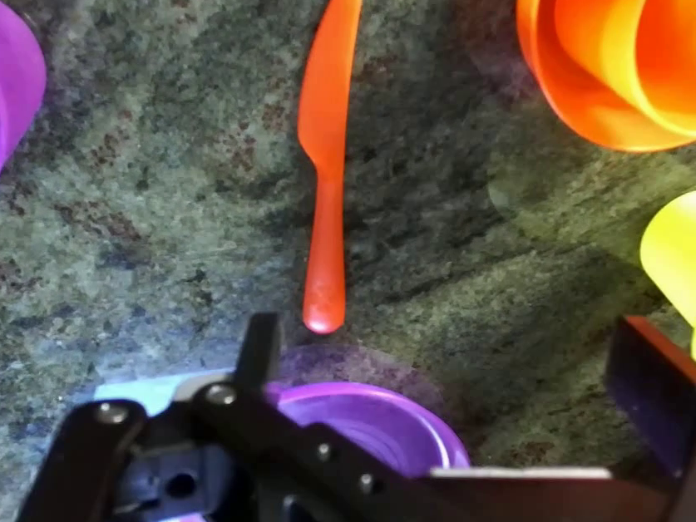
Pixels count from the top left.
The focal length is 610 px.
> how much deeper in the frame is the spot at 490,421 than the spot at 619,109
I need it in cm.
10.5 cm
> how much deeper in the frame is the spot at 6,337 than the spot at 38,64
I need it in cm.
7.0 cm
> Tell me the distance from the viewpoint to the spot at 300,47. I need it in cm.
27.1 cm
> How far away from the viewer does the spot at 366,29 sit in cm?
27.3 cm
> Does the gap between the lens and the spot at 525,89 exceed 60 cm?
No
